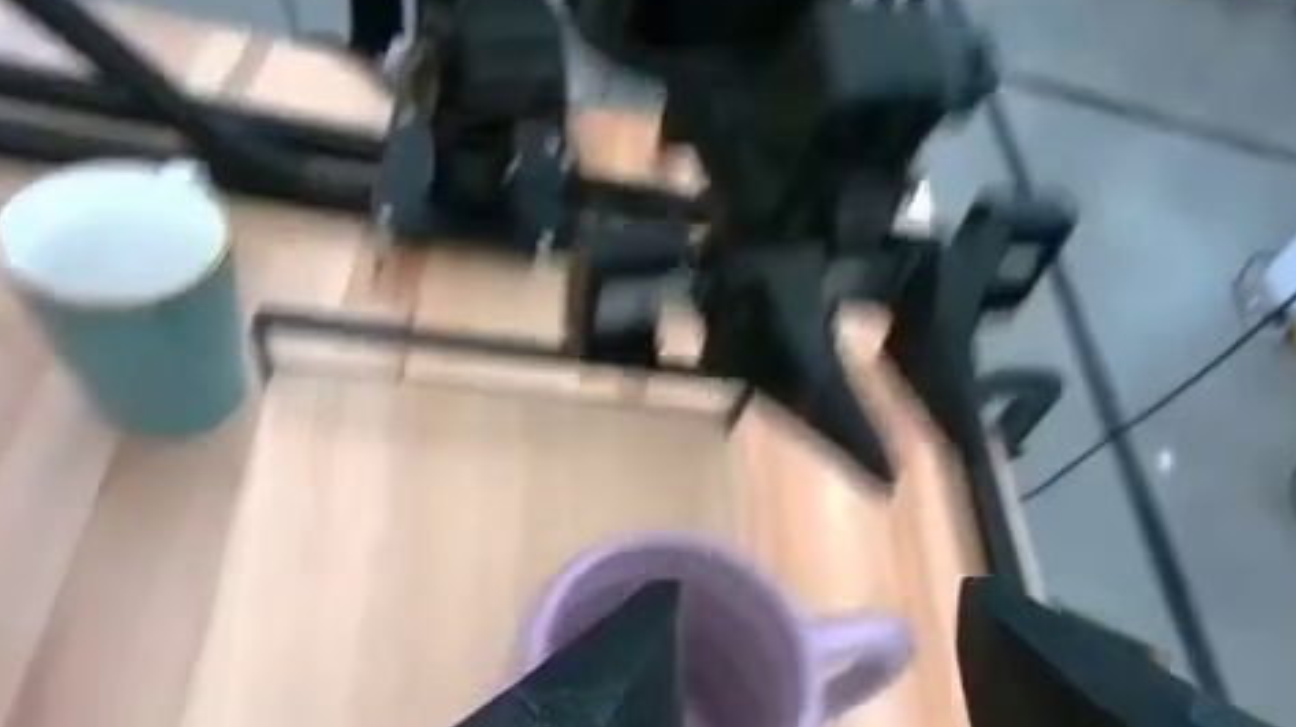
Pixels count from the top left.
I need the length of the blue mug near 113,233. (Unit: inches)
In the real world, the longest dimension of the blue mug near 113,233 is about 5 in.
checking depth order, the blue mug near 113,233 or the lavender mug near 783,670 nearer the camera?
Comparing the blue mug near 113,233 and the lavender mug near 783,670, the smaller distance from the camera belongs to the lavender mug.
